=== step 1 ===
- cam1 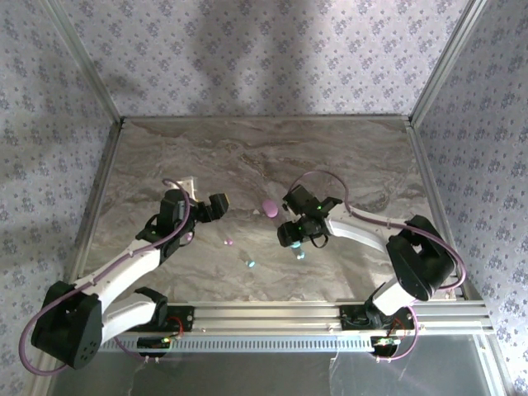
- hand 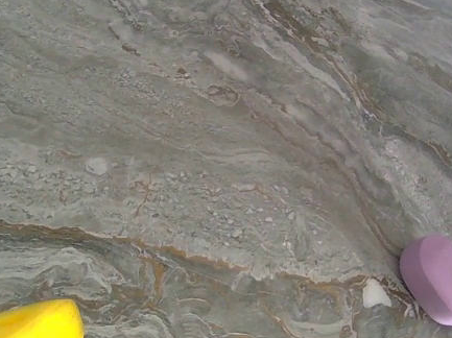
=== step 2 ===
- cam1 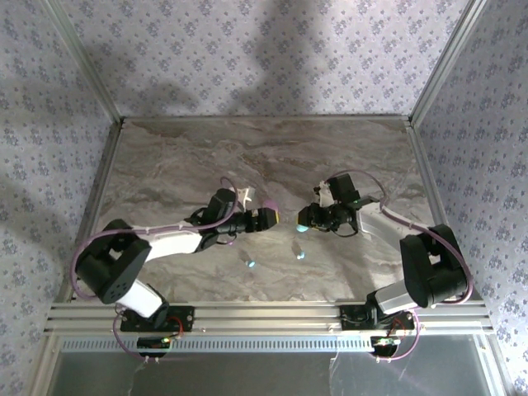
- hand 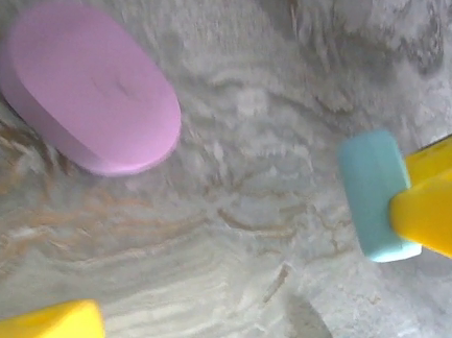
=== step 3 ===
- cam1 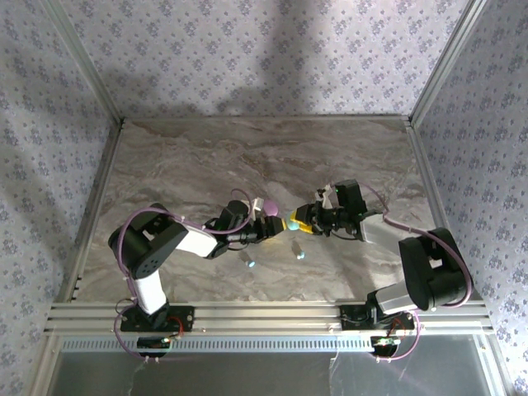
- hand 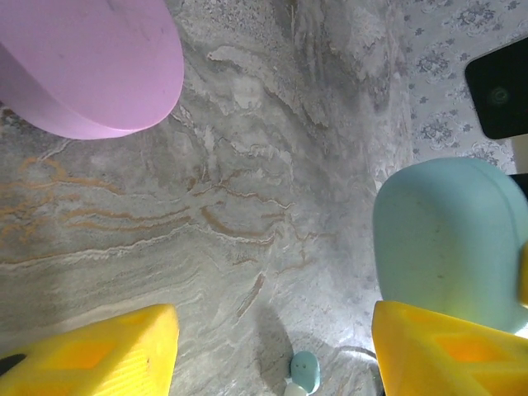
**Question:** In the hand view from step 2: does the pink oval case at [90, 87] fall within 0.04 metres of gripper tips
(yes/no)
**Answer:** no

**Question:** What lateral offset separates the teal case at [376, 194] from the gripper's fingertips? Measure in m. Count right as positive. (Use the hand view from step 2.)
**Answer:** +0.037

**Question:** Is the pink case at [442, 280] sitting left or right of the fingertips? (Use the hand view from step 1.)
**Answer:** right

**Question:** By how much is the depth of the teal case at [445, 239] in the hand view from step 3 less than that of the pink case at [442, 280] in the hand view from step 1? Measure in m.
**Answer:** 0.167

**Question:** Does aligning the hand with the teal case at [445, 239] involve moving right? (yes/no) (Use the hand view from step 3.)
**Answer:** yes

